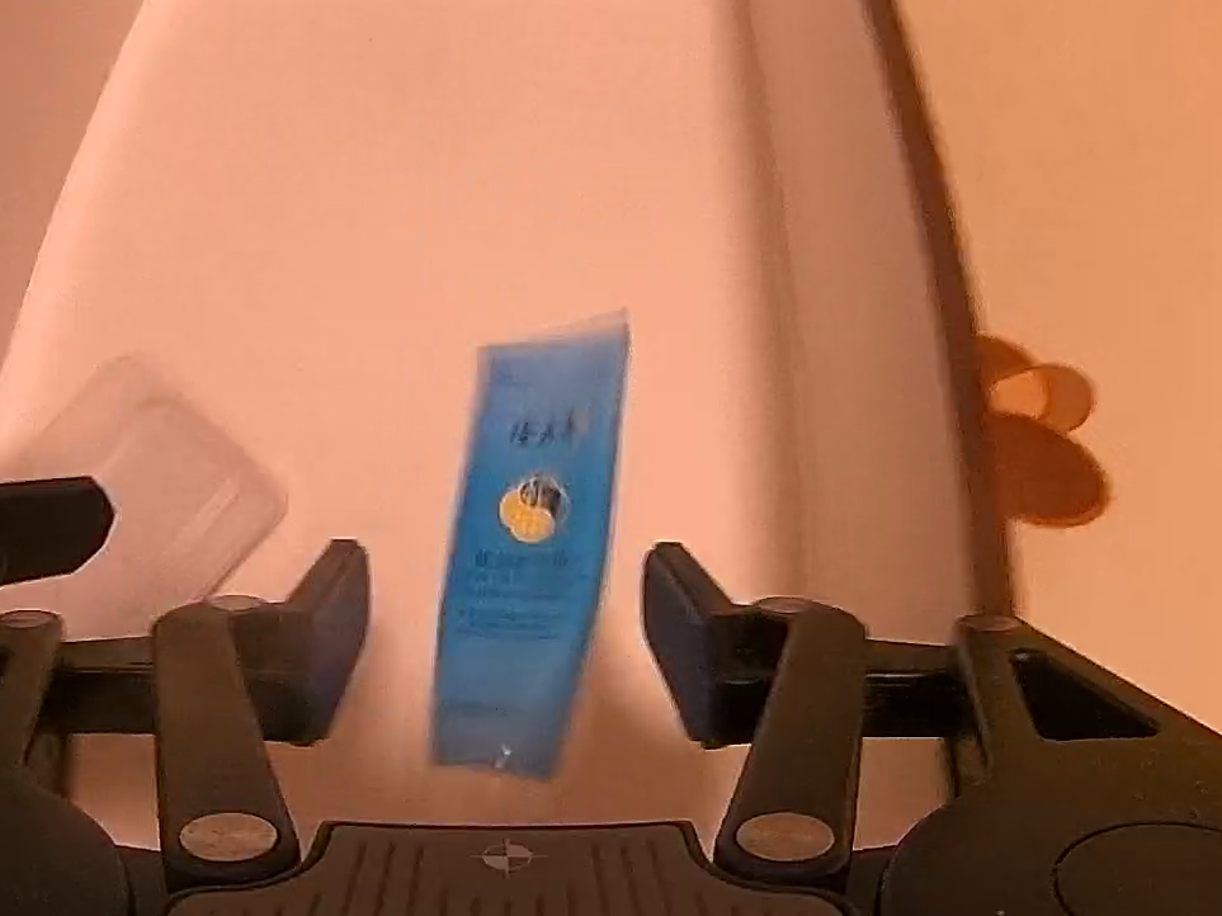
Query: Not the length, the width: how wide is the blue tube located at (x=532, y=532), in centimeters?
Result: My estimate is 3.8cm.
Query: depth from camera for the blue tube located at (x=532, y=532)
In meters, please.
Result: It's roughly 0.230m from the lens.
